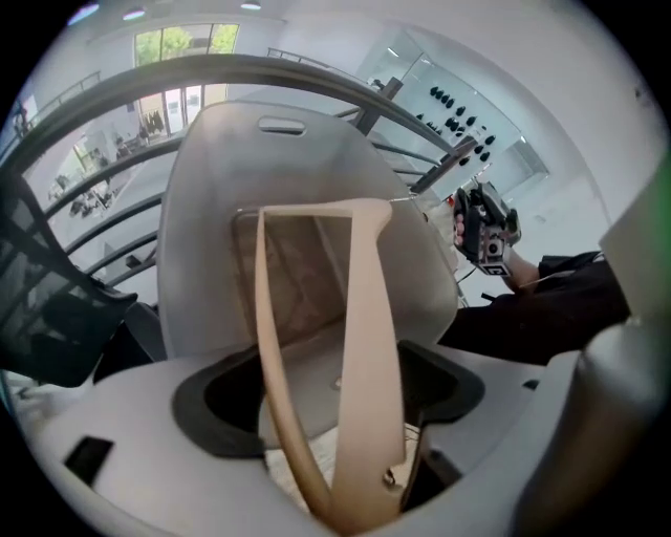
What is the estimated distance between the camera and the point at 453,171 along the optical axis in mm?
2628

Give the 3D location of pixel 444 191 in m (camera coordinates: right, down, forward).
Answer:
(2.484, -1.704, 2.967)

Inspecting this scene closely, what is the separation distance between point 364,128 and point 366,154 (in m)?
0.55

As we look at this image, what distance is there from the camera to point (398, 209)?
0.21m

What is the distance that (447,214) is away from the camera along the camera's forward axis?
2895 mm

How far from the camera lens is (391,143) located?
11.029ft

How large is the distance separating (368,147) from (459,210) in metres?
0.20

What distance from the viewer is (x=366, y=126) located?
555 mm

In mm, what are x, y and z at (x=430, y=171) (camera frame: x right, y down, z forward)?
(1094, -1088, 1483)

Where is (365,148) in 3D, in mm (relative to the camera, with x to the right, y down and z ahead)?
(52, -203, 231)

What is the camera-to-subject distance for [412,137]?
117.06 inches

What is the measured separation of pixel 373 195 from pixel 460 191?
0.510 feet

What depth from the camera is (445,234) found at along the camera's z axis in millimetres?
2456

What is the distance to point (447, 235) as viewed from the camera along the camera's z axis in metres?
2.48

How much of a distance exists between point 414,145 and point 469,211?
4338 millimetres

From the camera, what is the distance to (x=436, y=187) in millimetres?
3041
